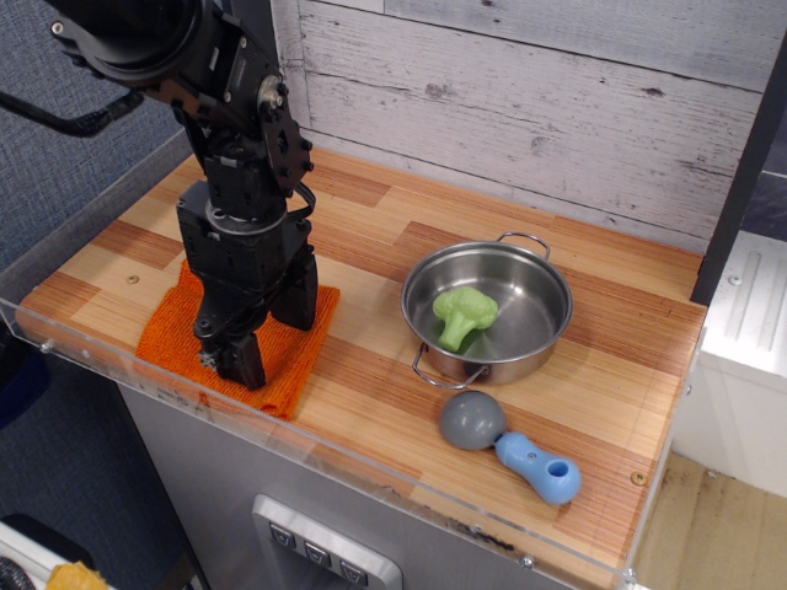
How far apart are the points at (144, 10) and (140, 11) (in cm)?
0.2
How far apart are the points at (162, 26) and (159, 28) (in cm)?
0.2
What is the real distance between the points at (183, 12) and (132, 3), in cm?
2.1
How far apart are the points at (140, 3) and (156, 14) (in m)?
0.009
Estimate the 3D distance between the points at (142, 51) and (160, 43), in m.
0.006
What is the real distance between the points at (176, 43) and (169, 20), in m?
0.008
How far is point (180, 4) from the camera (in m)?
0.241
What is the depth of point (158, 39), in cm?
24.2
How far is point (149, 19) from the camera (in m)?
0.232
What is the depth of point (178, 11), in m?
0.241
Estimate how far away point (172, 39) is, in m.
0.245
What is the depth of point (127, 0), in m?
0.220
